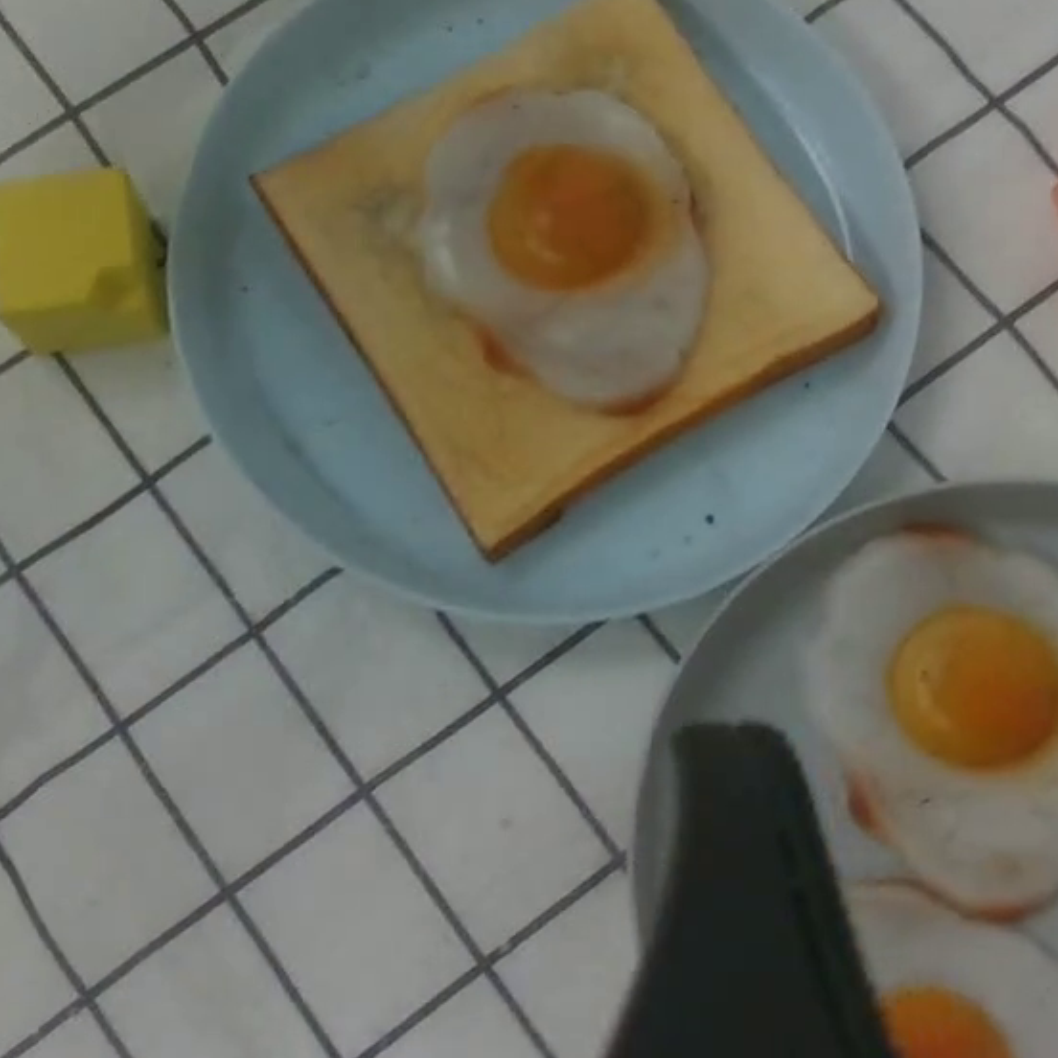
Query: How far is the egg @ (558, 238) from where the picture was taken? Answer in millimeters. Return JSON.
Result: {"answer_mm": 430}
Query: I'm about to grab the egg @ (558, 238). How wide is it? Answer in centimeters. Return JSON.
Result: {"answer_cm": 8.5}
